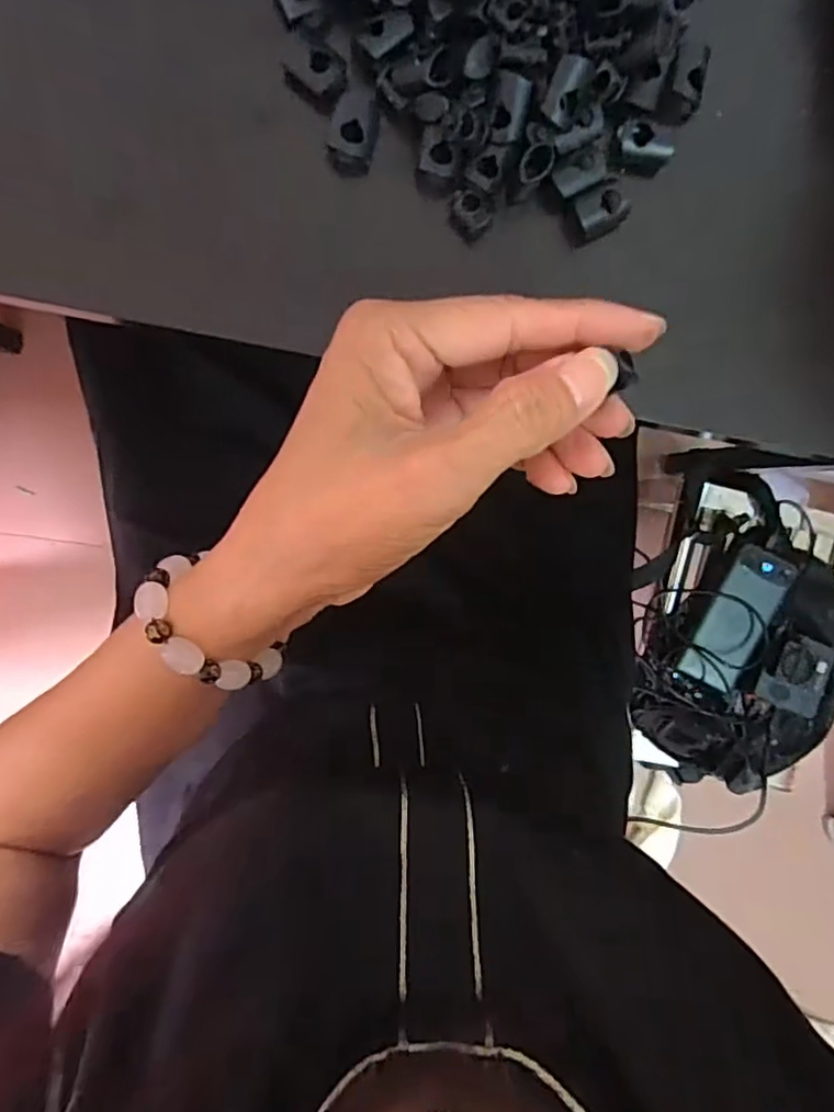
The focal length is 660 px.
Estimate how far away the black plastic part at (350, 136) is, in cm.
23.2
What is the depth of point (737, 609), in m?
0.683
